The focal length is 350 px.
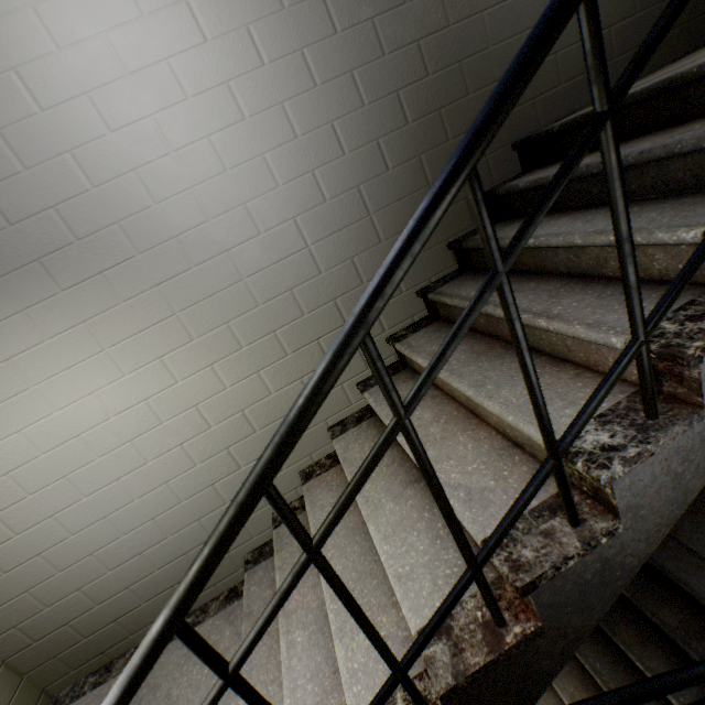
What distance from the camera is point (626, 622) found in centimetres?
300

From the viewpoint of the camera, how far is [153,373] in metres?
1.94

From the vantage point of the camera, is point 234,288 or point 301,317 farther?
point 301,317

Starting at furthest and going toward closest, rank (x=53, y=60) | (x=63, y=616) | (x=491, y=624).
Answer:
(x=63, y=616) > (x=53, y=60) > (x=491, y=624)

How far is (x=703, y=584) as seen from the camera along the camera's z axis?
2729 mm

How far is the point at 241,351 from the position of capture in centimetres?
203

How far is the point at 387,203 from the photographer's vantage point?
203 centimetres

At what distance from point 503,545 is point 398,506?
0.57 m

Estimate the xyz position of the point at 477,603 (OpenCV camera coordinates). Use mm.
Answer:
(372, 746, 1049)

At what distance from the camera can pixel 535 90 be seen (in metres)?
2.08

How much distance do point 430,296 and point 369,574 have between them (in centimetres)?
142

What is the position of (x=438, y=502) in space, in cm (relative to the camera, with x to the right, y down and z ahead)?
(20, 34, 80)

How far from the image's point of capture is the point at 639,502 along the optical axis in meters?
0.92

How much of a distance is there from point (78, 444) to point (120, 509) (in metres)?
0.47

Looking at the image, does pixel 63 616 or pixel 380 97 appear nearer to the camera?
pixel 380 97

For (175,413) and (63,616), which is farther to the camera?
(63,616)

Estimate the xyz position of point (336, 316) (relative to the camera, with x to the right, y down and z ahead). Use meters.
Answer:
(-0.10, -0.22, 2.12)

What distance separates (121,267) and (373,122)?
151 centimetres

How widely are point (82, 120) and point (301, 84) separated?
3.35 feet

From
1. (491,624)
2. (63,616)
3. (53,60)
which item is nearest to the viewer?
(491,624)

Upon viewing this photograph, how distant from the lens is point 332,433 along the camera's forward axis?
2.21 meters

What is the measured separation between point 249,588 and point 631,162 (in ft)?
9.20

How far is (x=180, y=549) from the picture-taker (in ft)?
7.38
